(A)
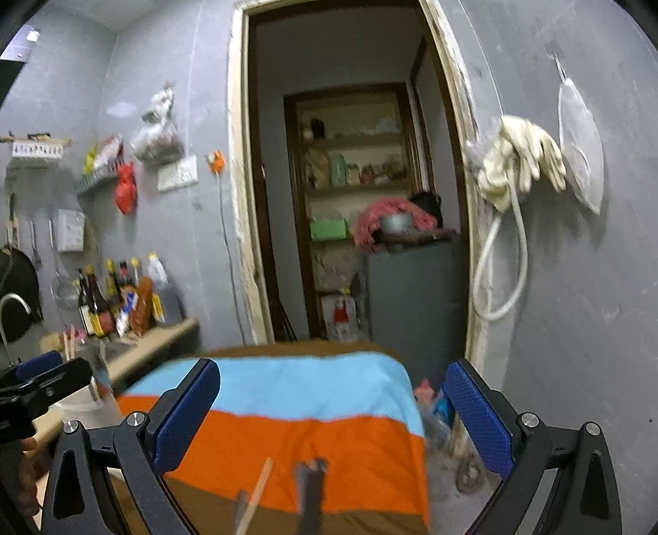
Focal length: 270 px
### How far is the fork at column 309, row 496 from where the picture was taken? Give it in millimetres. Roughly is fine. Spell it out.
two hundred eight millimetres

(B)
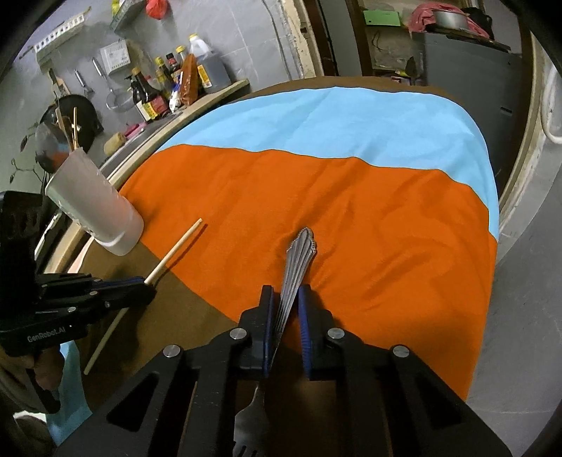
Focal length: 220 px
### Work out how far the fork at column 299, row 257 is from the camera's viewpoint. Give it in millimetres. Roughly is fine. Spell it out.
one hundred thirty-three millimetres

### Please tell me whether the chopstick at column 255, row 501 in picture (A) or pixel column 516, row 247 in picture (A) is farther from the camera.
pixel column 516, row 247 in picture (A)

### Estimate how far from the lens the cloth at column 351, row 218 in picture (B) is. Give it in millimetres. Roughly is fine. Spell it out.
one hundred forty-three millimetres

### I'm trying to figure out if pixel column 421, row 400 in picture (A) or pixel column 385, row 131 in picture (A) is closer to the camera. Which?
pixel column 421, row 400 in picture (A)

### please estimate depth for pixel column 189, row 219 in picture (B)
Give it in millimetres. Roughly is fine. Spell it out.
one hundred ninety-one millimetres

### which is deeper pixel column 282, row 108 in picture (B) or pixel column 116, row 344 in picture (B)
pixel column 282, row 108 in picture (B)

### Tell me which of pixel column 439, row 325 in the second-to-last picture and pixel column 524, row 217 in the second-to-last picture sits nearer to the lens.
pixel column 524, row 217 in the second-to-last picture

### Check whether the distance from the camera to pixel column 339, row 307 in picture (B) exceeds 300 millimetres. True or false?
false

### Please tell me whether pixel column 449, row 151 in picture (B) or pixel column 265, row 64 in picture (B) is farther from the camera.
pixel column 265, row 64 in picture (B)

